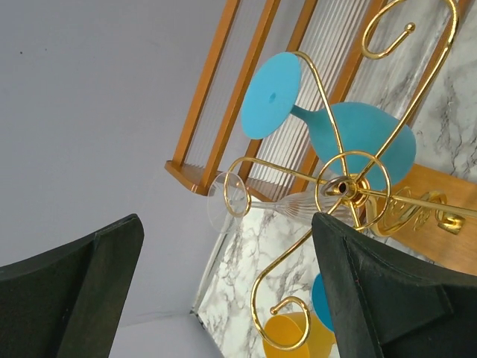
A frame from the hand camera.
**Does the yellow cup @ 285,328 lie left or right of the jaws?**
From what I can see, right.

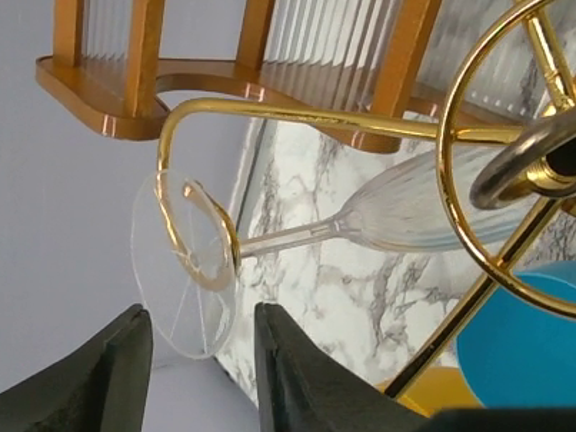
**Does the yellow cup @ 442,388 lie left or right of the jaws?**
From what I can see, right.

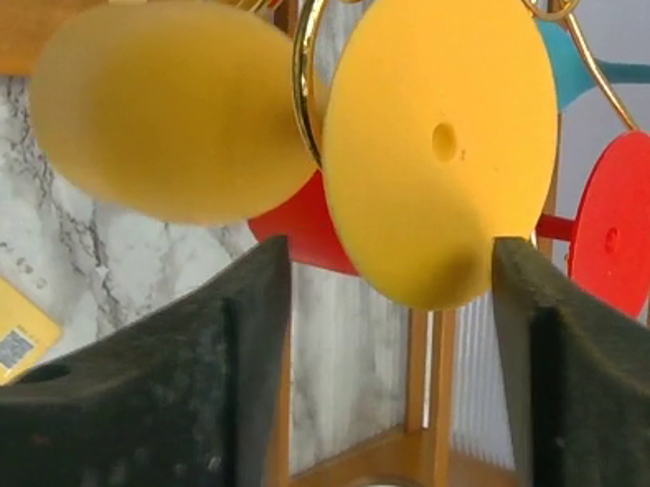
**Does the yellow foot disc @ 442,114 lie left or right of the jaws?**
From what I can see, right.

